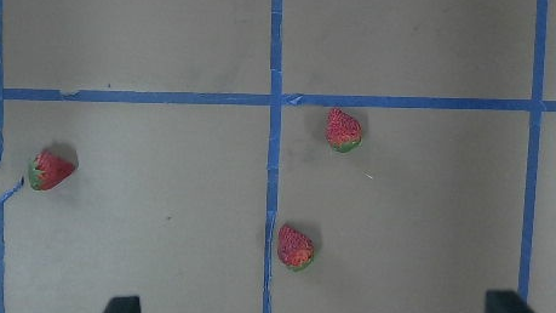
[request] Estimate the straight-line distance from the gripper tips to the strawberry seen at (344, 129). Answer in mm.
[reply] 327
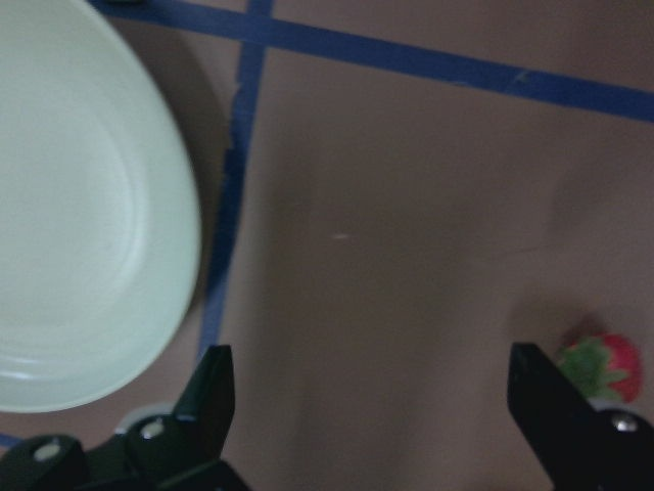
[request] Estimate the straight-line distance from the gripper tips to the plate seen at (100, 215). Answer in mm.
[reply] 134
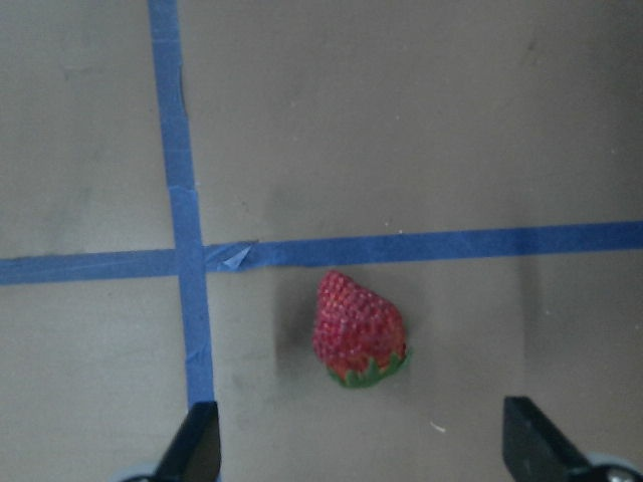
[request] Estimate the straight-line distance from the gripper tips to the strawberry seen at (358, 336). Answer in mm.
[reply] 29
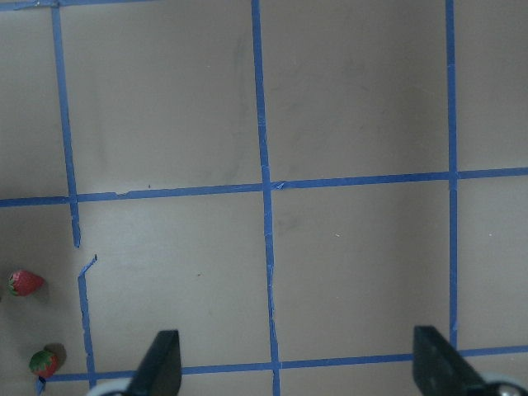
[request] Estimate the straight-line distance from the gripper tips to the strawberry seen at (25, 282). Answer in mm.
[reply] 437
